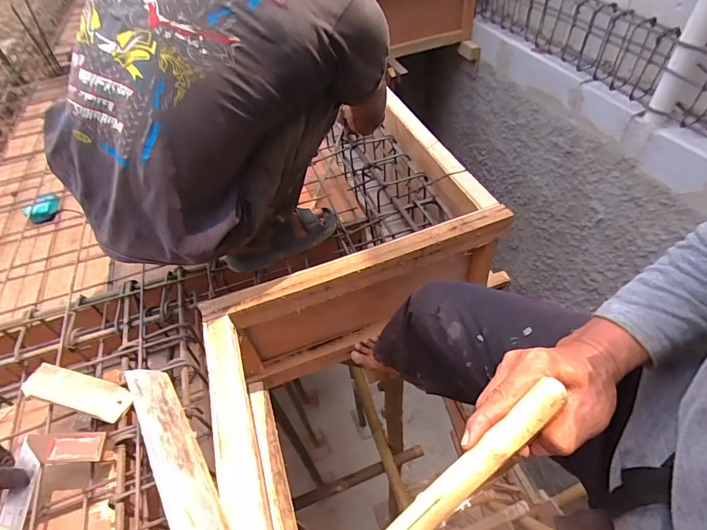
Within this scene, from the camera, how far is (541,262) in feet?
8.29

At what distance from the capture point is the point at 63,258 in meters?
1.01

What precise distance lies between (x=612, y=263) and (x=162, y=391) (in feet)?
6.75

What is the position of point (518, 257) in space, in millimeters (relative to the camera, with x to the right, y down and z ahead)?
(1128, -50, 2737)

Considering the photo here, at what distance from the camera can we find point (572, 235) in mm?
2191

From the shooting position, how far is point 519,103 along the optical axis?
7.484 feet

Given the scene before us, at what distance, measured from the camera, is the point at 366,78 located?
0.63 m

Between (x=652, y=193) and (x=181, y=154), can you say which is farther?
(x=652, y=193)

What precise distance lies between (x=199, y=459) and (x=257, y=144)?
0.45m

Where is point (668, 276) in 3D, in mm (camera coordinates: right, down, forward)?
(275, 10, 349)

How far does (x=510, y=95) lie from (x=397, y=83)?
67.5cm

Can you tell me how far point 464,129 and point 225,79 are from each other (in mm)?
2469

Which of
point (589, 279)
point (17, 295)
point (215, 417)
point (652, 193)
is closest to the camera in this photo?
point (215, 417)

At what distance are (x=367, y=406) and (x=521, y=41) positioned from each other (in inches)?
88.48

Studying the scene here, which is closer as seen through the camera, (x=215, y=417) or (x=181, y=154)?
(x=181, y=154)

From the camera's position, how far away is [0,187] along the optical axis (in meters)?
1.20

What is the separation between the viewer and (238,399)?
63.5 cm

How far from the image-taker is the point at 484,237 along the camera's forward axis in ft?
2.79

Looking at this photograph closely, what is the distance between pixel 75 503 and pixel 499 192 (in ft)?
8.82

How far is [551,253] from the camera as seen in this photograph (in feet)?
7.94

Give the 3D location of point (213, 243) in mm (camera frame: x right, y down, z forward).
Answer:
(-217, -34, 618)

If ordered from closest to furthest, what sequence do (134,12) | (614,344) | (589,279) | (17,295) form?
(614,344)
(134,12)
(17,295)
(589,279)

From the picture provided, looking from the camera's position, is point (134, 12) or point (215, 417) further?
point (215, 417)
